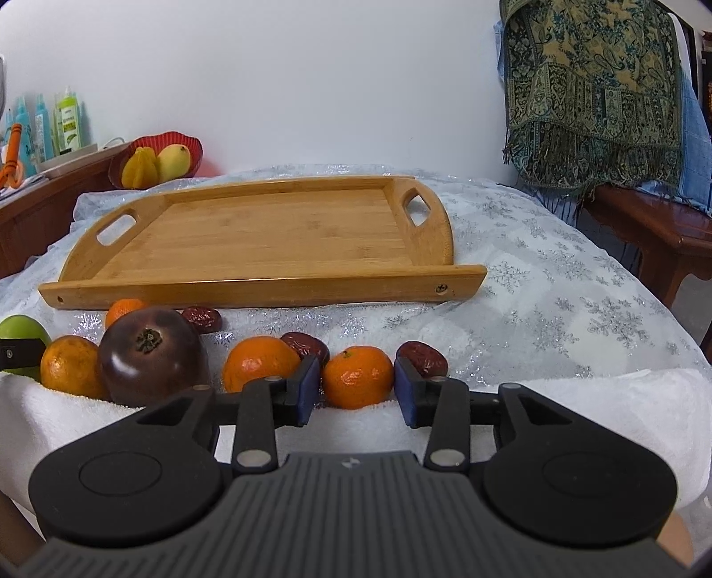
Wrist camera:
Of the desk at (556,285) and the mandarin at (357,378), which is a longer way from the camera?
desk

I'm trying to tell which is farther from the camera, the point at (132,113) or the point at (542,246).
point at (132,113)

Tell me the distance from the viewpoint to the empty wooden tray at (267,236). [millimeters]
307

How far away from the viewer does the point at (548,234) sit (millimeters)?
353

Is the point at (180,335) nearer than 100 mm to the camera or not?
no

